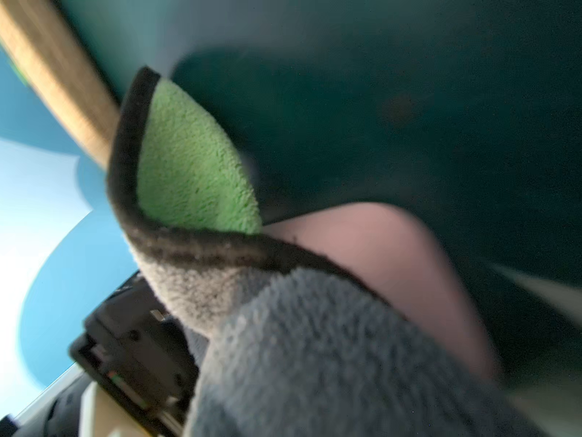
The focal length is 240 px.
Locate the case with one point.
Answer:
(395, 264)

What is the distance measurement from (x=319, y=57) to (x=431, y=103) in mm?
26

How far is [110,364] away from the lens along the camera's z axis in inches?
4.75

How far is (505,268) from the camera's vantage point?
66 mm

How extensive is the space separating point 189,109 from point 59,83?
0.441ft

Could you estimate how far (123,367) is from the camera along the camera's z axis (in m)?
0.123

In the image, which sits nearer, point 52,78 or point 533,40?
point 533,40

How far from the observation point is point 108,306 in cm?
12.3

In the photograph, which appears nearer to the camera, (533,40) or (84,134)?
(533,40)

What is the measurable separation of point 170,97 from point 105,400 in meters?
0.145

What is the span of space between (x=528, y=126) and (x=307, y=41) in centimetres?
4.5

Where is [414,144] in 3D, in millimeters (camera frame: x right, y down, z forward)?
(27, -15, 58)

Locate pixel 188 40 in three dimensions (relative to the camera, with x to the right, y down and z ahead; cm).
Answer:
(-3.4, -5.6, 7.9)

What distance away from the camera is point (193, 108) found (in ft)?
0.289

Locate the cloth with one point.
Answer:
[300,359]

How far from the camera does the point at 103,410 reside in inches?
4.69

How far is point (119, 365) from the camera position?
0.122 meters

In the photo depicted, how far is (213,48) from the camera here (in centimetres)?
7.4

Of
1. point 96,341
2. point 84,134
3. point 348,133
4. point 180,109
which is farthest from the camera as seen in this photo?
point 84,134
